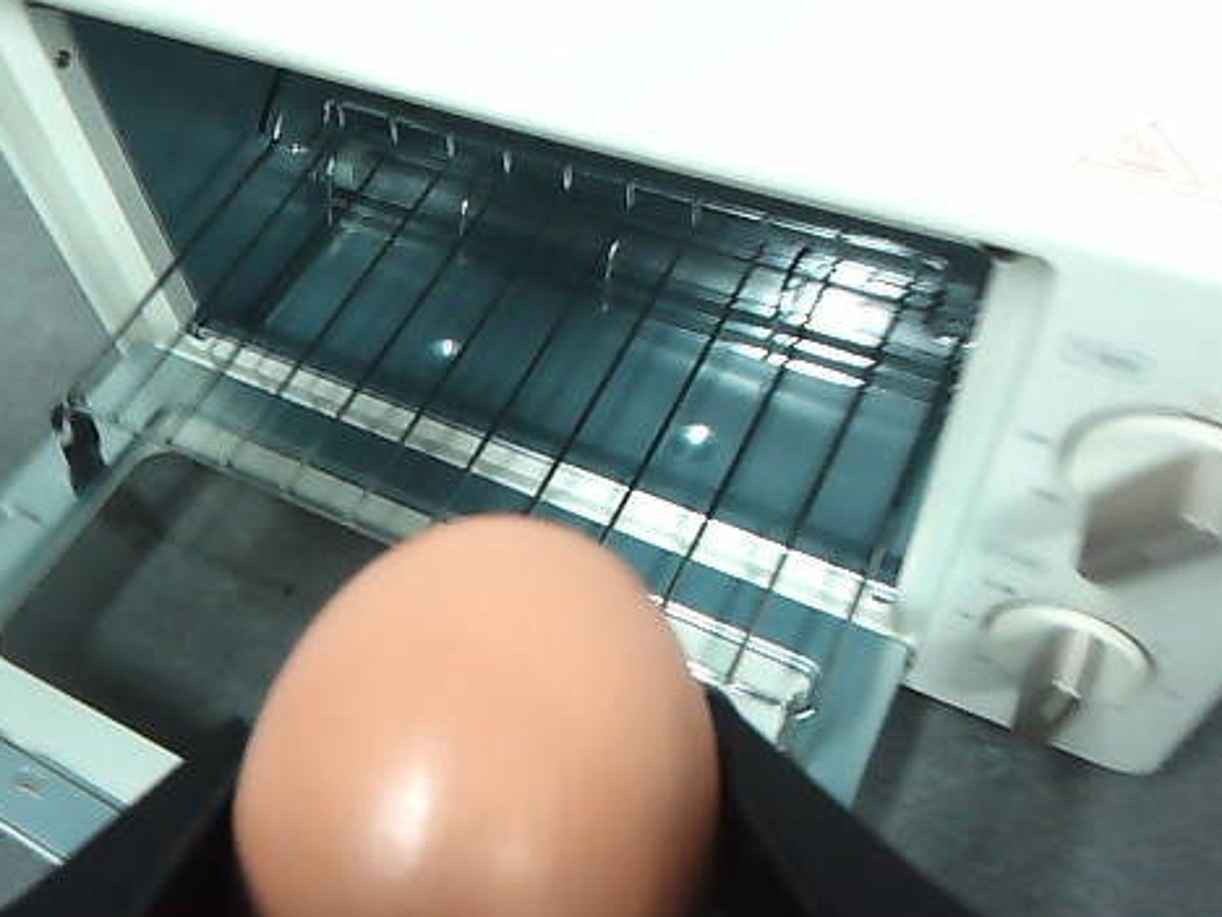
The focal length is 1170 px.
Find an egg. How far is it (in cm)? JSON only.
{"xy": [479, 803], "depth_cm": 8.8}
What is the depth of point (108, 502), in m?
0.446
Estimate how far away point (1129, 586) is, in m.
0.258
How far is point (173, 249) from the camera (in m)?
0.402
